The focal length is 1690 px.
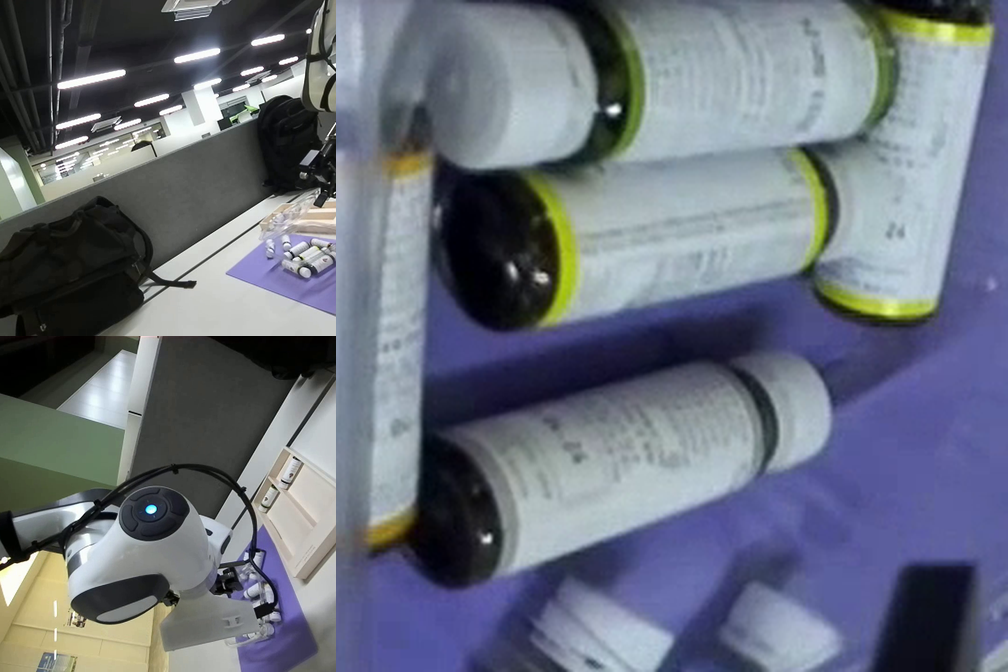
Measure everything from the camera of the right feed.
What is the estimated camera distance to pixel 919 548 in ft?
1.301

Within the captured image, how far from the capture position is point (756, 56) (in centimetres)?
26.1

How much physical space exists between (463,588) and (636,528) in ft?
0.105

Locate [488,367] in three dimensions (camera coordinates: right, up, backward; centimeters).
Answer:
(-2.7, -0.5, -28.0)

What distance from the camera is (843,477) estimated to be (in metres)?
0.361

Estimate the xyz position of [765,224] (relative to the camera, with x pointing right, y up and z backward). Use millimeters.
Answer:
(15, 18, -276)

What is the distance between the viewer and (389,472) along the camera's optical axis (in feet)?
0.798

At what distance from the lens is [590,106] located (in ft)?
0.796

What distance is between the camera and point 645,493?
0.283m

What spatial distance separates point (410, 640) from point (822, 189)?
0.326 ft

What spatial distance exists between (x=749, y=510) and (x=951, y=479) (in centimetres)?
8.2

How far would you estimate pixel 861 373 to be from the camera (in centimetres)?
35.4

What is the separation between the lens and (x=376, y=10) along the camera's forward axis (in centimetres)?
22.0

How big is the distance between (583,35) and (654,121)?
0.051 ft

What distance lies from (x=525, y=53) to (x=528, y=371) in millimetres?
67

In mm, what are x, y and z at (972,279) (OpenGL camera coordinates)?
(65, 13, -371)

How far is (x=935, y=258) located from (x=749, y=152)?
5.7cm

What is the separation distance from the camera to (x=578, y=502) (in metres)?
0.272
